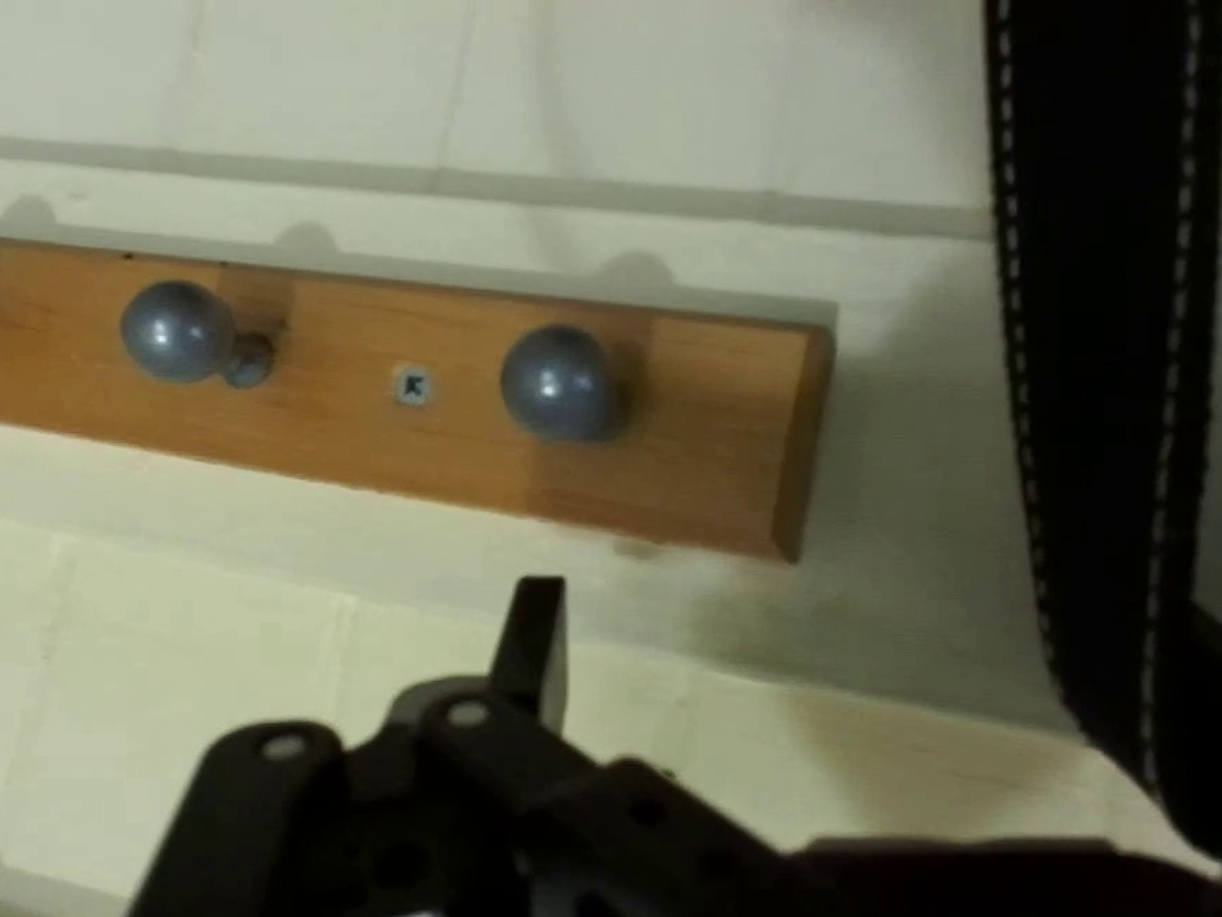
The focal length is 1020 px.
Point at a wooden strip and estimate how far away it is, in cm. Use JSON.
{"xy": [696, 481], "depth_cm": 19.0}
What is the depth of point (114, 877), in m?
0.245
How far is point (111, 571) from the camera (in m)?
0.256
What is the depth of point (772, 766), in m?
0.204
